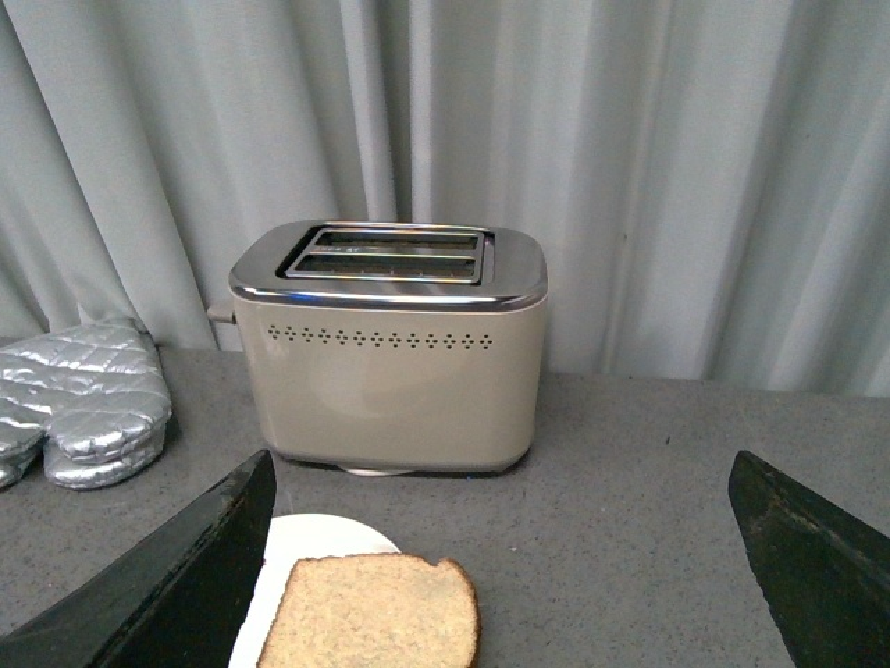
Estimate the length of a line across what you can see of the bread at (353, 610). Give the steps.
Actual size ≈ 13.1 cm
Endpoints: (278, 610), (477, 610)
Size in the image = 477 - 278 = 199 px
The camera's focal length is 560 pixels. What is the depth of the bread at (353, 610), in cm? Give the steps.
Distance = focal length × actual size / size in the image = 560 × 13.1 / 199 = 36.9 cm
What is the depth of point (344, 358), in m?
0.418
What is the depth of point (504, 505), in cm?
45.8
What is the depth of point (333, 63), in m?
0.523
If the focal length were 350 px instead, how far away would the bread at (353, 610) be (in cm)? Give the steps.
Distance = focal length × actual size / size in the image = 350 × 13.1 / 199 = 23.0 cm
